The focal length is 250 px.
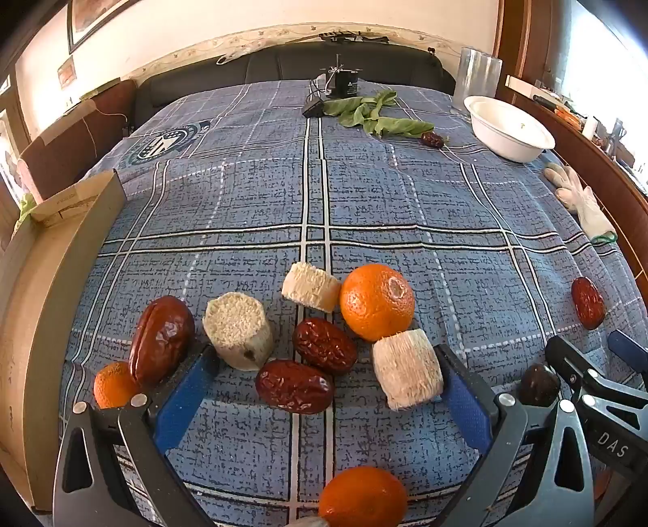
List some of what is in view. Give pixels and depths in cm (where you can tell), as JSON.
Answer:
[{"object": "worktop", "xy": [405, 194], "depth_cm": 18.1}, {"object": "small orange", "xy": [113, 384]}]

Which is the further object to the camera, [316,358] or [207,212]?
[207,212]

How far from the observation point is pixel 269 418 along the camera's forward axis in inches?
3.71

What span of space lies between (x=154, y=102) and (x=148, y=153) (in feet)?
4.285

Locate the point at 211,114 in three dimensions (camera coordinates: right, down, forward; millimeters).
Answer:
(-196, -277, 340)

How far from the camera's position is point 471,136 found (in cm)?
27.2

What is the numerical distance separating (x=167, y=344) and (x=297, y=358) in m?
0.060

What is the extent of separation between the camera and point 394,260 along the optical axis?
0.146 metres

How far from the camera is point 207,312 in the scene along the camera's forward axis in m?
0.103

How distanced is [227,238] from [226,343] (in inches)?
3.42

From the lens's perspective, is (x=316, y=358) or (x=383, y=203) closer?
(x=316, y=358)

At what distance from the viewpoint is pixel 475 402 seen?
0.204 ft

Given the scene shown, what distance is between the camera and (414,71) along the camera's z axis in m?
0.854

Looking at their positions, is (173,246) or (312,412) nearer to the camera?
(312,412)

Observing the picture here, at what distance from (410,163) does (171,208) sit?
0.222m

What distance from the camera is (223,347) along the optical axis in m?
0.093

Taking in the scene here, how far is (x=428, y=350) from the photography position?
89 millimetres

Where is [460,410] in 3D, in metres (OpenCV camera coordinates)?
(0.050, 0.050, 0.071)
